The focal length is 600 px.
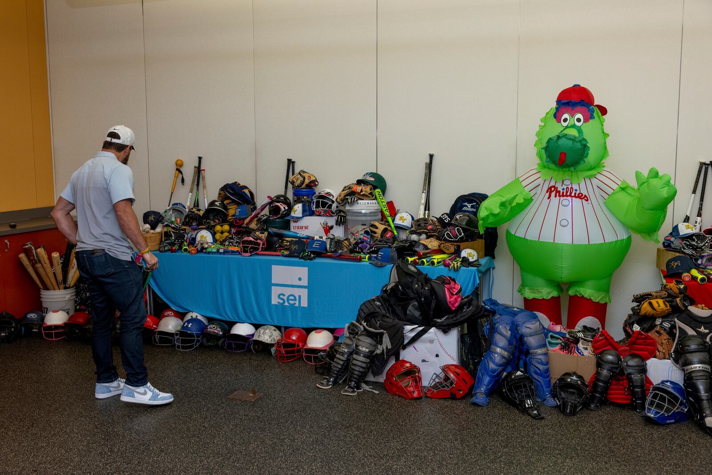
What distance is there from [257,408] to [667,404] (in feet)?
7.54

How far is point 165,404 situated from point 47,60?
4.46 meters

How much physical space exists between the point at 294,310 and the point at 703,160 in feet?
10.7

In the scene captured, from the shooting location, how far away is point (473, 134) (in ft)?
16.4

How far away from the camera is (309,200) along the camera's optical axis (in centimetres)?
511

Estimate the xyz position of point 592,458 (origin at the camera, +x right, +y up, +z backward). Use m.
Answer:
(1.14, -1.07, -2.90)

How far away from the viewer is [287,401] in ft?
12.0

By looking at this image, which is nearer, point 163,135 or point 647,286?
point 647,286

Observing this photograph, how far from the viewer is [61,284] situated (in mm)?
5316

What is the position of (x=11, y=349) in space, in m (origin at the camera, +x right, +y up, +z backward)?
(-2.73, -0.88, -4.75)

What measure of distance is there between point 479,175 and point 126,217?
290 cm

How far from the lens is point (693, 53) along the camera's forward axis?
440cm

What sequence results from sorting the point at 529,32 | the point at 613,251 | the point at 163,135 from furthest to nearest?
the point at 163,135 → the point at 529,32 → the point at 613,251

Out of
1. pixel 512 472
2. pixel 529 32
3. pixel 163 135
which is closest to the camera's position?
pixel 512 472

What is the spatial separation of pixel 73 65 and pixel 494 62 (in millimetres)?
4273

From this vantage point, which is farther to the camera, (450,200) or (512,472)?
(450,200)

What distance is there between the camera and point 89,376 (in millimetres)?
4094

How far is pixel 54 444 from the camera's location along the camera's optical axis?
3098 millimetres

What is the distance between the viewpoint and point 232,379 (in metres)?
4.02

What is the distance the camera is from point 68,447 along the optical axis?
306 centimetres

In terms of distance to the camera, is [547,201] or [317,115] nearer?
[547,201]

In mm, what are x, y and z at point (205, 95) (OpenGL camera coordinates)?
(-1444, 1357, -5758)

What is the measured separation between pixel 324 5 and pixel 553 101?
85.0 inches
